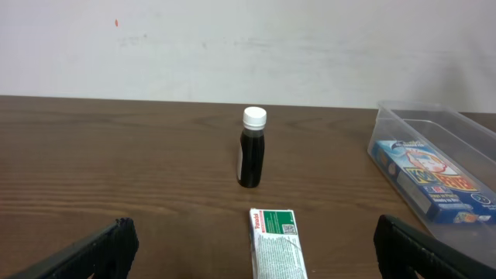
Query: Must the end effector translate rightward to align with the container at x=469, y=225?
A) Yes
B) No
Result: A)
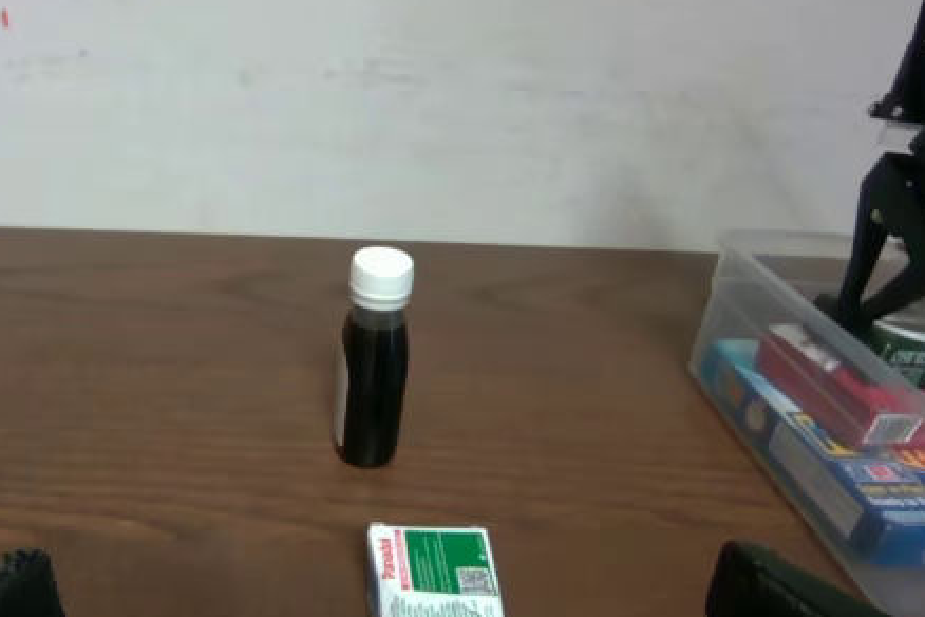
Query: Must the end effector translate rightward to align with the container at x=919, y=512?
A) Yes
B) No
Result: A)
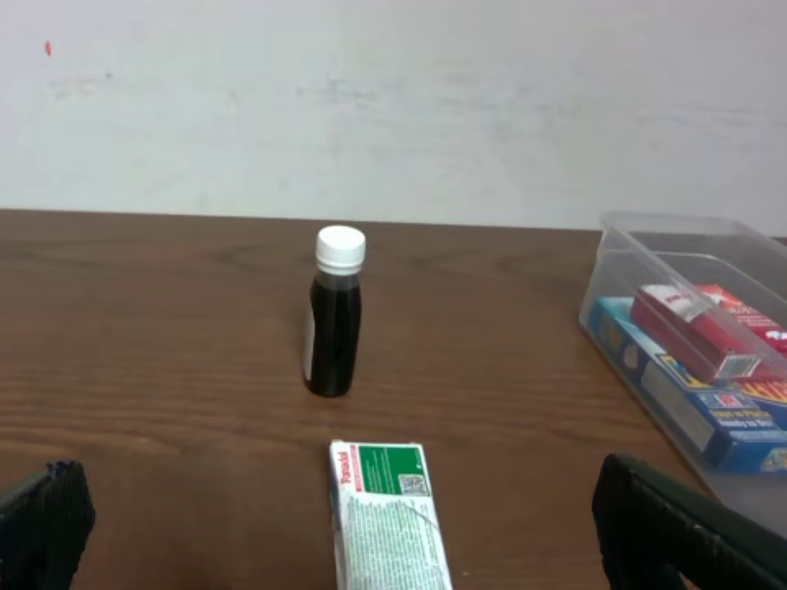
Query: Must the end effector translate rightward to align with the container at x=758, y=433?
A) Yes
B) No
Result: A)
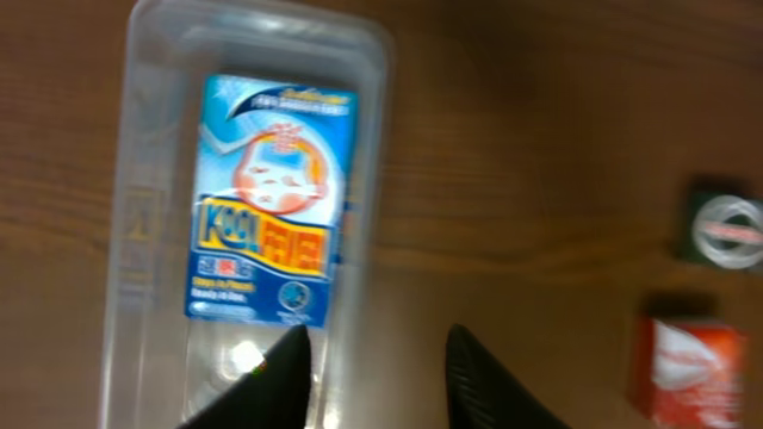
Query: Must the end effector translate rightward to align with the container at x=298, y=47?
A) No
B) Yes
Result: A)
